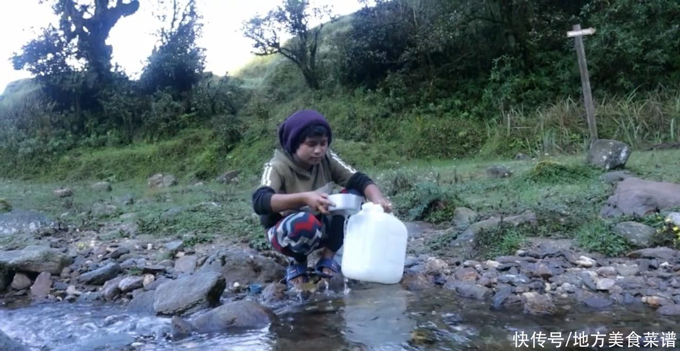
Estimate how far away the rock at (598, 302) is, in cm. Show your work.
Opposite edges: (582, 299), (612, 303)
Actual span ≈ 16.5 cm
Apparent span = √((612 - 582)² + (303 - 299)²) = 30 px
Focal length ≈ 600 px
Depth = focal length × actual span / apparent span = 600 × 16.5 / 30 = 330.0 cm
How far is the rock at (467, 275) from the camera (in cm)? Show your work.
Opposite edges: (454, 273), (478, 275)
Actual span ≈ 15.8 cm
Apparent span = √((478 - 454)² + (275 - 273)²) = 24 px
Depth = focal length × actual span / apparent span = 600 × 15.8 / 24 = 395.0 cm
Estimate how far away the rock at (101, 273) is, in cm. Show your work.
Opposite edges: (78, 281), (119, 264)
Actual span ≈ 33.1 cm
Apparent span = √((119 - 78)² + (281 - 264)²) = 44 px
Depth = focal length × actual span / apparent span = 600 × 33.1 / 44 = 451.4 cm
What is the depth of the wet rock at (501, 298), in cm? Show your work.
Opposite edges: (510, 286), (492, 307)
Actual span ≈ 15.6 cm
Apparent span = √((510 - 492)² + (307 - 286)²) = 28 px
Depth = focal length × actual span / apparent span = 600 × 15.6 / 28 = 334.3 cm
